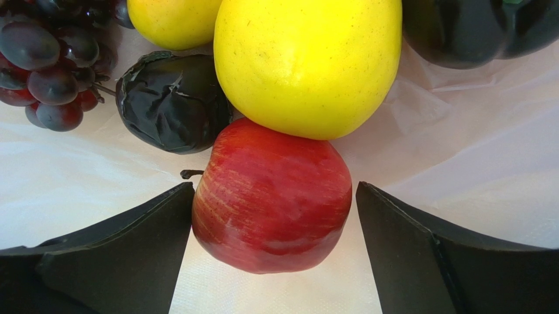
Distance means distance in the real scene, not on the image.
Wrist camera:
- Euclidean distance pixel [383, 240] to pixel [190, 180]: 13.9 cm
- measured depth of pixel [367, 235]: 13.2 cm
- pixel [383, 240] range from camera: 11.0 cm
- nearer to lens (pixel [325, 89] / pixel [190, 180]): pixel [325, 89]
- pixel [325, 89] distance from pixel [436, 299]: 7.1 cm
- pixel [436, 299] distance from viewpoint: 7.4 cm
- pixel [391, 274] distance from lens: 10.4 cm
